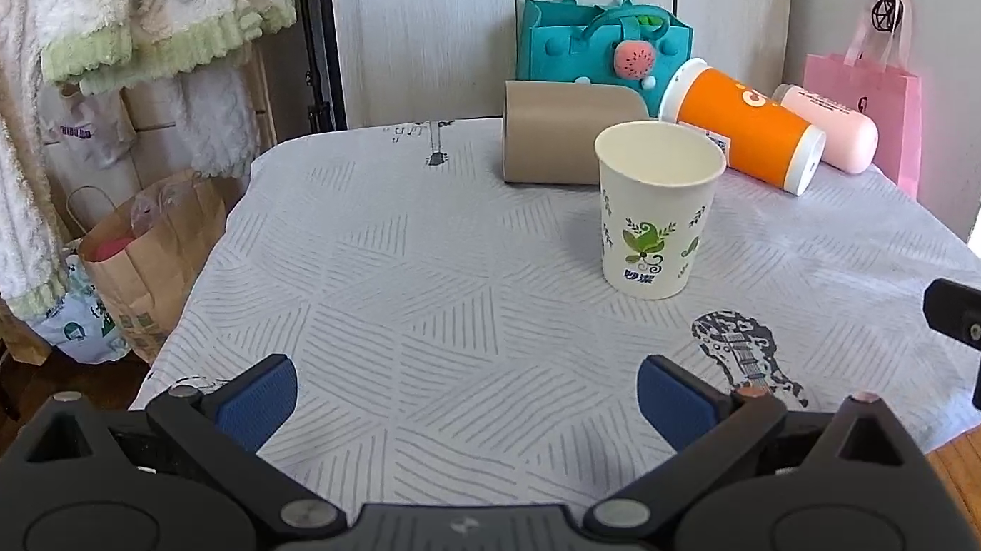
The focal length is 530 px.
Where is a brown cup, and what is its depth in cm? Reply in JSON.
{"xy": [561, 140], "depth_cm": 35.7}
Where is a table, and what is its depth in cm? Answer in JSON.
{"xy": [427, 279], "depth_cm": 30.1}
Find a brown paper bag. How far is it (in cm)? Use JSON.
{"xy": [148, 251], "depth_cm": 81.4}
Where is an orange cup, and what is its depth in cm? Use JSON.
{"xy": [745, 133], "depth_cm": 37.7}
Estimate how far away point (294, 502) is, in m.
0.062
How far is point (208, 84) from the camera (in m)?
0.878
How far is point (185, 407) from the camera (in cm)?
8.5
